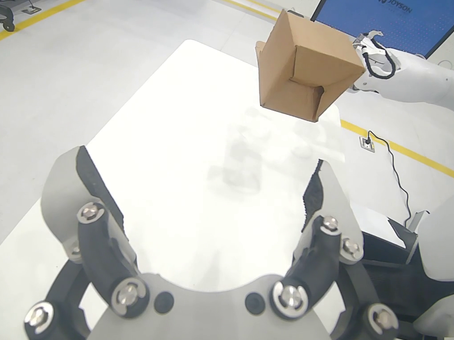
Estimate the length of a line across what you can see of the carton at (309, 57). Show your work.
True span ≈ 10.6 cm
Endpoints: (287, 114), (323, 24)
Span in the image = √((323 - 287)² + (114 - 24)²) = 97 px
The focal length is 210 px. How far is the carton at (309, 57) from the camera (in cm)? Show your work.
Distance from the camera = focal length · true span / span in the image = 210 · 10.6 / 97 = 22.9 cm
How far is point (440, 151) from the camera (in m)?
1.855
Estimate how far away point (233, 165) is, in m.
0.484
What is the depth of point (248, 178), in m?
0.475
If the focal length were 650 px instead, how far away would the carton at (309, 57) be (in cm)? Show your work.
Distance from the camera = focal length · true span / span in the image = 650 · 10.6 / 97 = 71.0 cm
